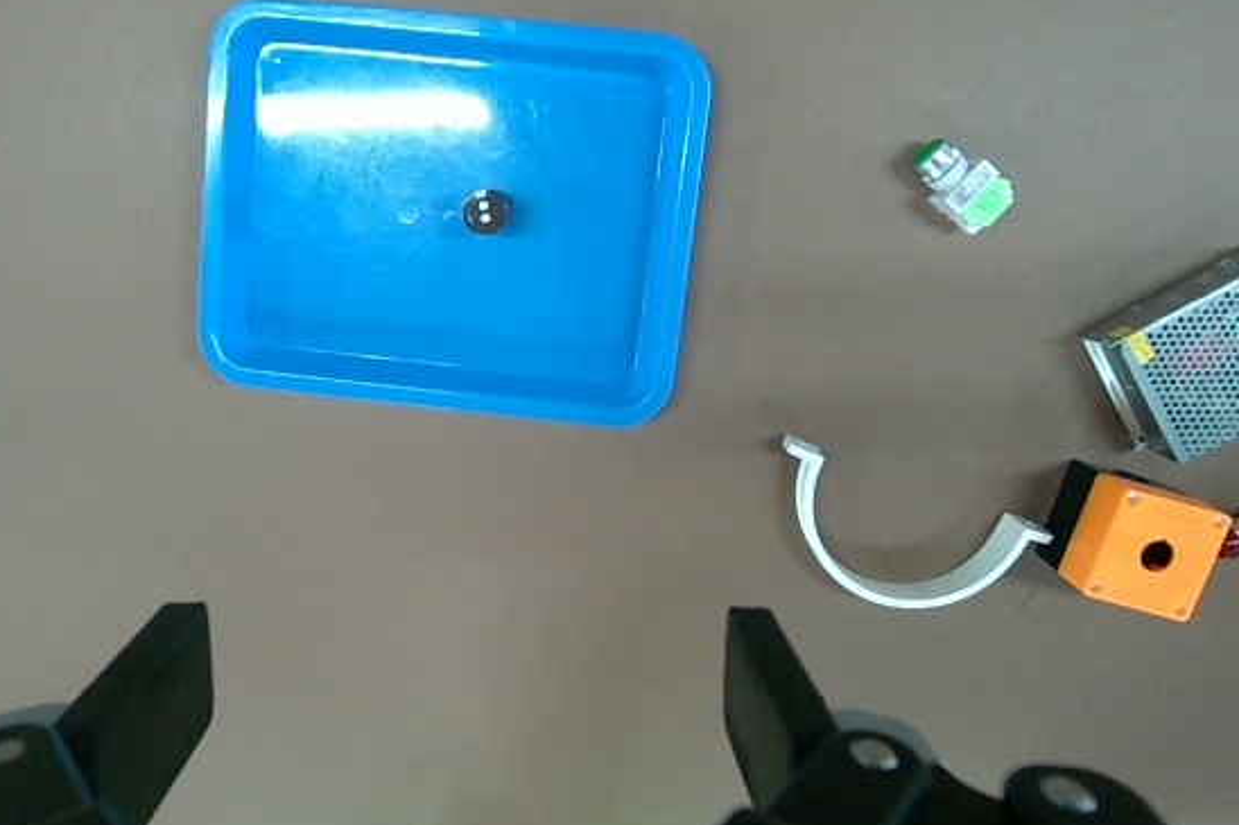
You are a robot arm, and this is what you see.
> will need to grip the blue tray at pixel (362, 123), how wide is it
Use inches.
In reality, the blue tray at pixel (362, 123) is 13.0 inches wide.
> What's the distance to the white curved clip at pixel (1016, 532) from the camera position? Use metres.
The white curved clip at pixel (1016, 532) has a depth from the camera of 0.619 metres.
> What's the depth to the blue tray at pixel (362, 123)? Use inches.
Relative to the camera, the blue tray at pixel (362, 123) sits at a depth of 24.0 inches.
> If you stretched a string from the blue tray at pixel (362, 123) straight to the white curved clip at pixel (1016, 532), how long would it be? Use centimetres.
The Euclidean distance from the blue tray at pixel (362, 123) to the white curved clip at pixel (1016, 532) measures 54.5 centimetres.
